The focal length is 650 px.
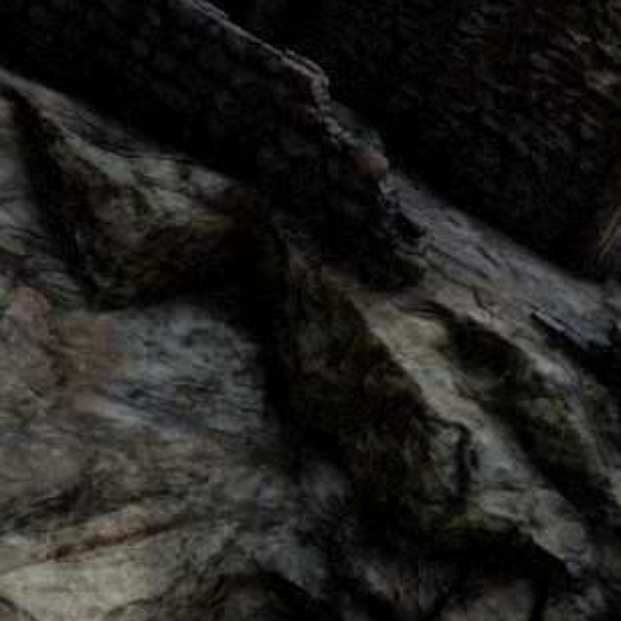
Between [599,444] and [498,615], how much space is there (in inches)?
48.2

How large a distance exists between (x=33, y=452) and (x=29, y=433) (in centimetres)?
9

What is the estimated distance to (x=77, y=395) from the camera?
344cm

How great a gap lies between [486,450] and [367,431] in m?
0.73

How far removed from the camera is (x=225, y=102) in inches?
175

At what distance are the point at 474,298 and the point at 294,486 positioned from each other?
1.70 metres

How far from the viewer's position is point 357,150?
4015 mm

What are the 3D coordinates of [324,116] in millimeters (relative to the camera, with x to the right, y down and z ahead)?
(123, -1160, 4145)

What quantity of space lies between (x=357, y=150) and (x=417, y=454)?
184 centimetres

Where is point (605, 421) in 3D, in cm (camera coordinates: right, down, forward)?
(193, 72, 391)

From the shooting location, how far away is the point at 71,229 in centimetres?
387

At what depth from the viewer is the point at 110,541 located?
10.1 feet

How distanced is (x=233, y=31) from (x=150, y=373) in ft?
7.09

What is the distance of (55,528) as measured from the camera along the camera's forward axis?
2997mm

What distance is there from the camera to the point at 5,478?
9.88 ft

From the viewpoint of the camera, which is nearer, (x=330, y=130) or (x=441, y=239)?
(x=330, y=130)

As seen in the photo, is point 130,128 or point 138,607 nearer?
point 138,607

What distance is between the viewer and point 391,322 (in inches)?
153

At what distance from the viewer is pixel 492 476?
3563 mm

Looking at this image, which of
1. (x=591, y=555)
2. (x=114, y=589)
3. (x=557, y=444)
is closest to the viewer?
(x=114, y=589)

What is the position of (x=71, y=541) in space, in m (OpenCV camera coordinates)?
(-1.04, 1.04, 3.00)

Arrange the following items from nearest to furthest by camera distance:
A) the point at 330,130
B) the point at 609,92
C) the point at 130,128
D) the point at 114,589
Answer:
the point at 114,589, the point at 330,130, the point at 130,128, the point at 609,92

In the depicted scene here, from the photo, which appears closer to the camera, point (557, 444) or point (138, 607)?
point (138, 607)
